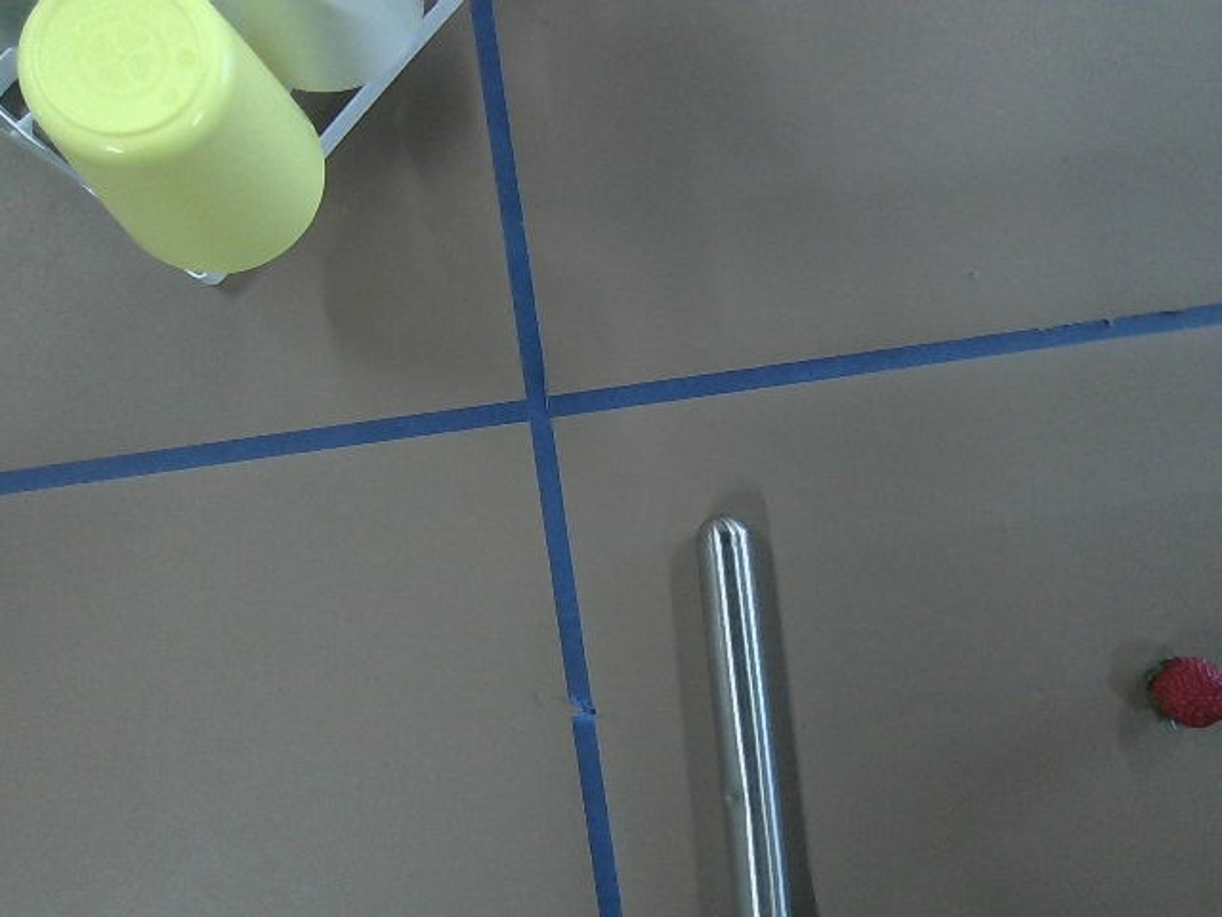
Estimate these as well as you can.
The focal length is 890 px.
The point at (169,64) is 15.7 cm above the table.
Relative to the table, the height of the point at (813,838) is 0.0 cm.
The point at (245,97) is 14.3 cm above the table.
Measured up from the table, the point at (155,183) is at 14.0 cm.
